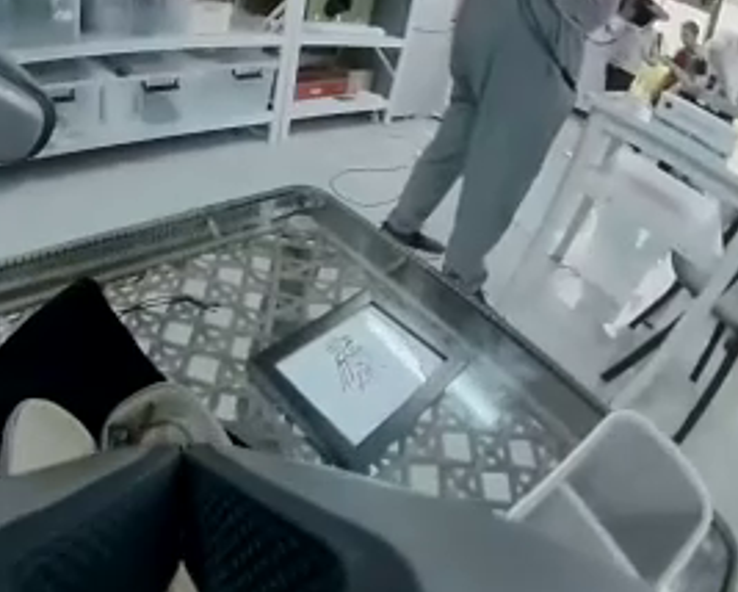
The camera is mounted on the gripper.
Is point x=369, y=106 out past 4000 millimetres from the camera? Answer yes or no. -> No
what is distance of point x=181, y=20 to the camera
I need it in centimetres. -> I'd say 142 centimetres.
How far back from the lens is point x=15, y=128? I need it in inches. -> About 3 inches.
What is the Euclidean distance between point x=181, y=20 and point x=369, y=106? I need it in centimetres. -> Around 148 centimetres, point to point.
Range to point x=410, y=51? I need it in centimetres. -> I'd estimate 265 centimetres.
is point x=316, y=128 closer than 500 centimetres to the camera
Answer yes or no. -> Yes
